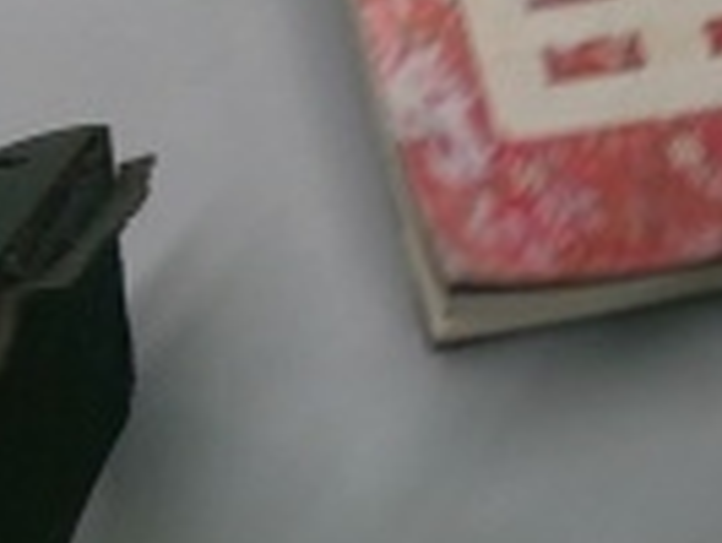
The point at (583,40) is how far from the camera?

~10 cm.

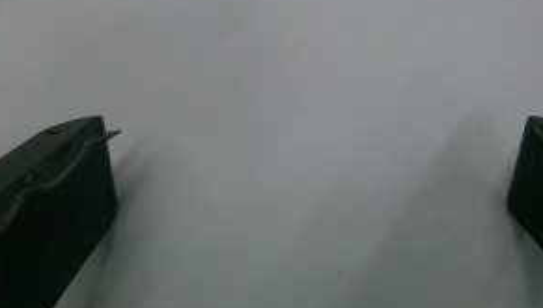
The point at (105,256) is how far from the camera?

~9 cm.

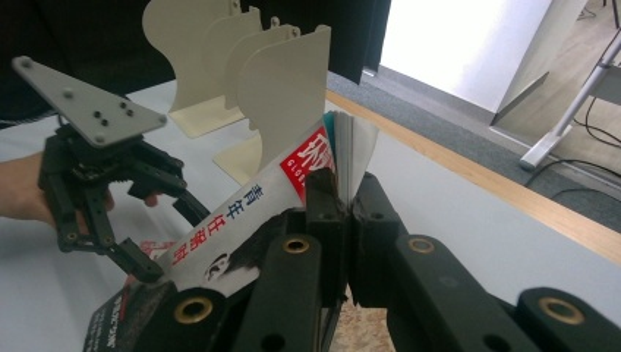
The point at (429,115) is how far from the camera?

~177 cm.

